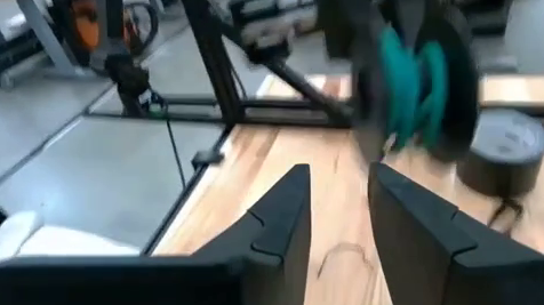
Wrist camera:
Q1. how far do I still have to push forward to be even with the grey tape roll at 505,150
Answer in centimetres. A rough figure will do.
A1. 32 cm.

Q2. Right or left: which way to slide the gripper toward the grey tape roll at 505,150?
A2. Right.

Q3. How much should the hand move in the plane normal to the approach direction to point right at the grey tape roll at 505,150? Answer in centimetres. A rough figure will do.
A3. Right: 24 cm, down: 14 cm.

